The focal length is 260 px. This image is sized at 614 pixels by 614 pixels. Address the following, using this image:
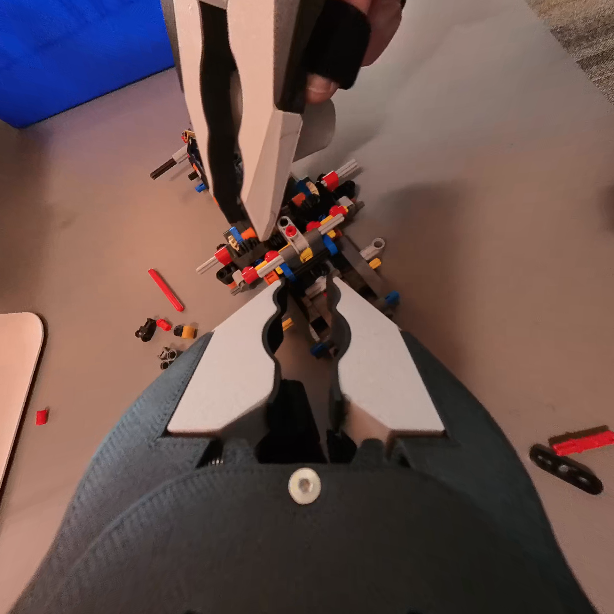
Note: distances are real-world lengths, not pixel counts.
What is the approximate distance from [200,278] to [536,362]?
0.205 m

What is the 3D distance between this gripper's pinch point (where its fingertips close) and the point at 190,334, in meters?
0.087

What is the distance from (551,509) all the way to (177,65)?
26.5 centimetres

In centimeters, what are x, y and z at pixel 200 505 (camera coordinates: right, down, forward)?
(-1.9, 3.6, 4.7)

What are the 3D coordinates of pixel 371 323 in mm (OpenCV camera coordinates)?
(24, 6, 98)

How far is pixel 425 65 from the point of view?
190 millimetres

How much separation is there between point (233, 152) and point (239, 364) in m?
0.124

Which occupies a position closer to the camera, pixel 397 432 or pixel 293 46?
pixel 397 432

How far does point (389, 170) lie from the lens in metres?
0.174

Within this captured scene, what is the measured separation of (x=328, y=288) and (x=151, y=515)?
0.102 meters

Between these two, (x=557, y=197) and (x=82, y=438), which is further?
(x=82, y=438)

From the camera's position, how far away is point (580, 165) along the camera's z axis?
0.144 metres

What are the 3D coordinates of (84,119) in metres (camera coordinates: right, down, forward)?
(-0.249, -0.211, 0.289)

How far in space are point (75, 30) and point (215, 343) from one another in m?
0.351

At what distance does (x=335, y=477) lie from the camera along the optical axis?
0.165ft

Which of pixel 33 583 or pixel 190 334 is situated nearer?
pixel 33 583

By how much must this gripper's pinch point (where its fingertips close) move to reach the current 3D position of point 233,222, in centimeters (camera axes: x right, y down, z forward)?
(-4.7, -3.9, 1.3)

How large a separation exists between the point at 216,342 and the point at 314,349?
0.062m

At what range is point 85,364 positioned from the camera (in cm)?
19.4

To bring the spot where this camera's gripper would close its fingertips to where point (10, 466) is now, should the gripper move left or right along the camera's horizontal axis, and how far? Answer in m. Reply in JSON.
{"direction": "left", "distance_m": 0.214}

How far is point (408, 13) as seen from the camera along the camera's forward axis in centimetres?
20.8

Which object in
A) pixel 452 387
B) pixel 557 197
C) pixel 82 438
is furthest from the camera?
pixel 82 438

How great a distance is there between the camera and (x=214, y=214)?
20.3cm

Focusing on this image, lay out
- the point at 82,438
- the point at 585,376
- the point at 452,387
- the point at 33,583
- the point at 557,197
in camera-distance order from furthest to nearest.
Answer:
the point at 82,438, the point at 557,197, the point at 585,376, the point at 452,387, the point at 33,583

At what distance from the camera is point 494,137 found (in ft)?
0.529

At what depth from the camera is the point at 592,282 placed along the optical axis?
0.418 feet

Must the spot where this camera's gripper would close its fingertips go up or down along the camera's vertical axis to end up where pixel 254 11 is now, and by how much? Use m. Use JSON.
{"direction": "up", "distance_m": 0.086}
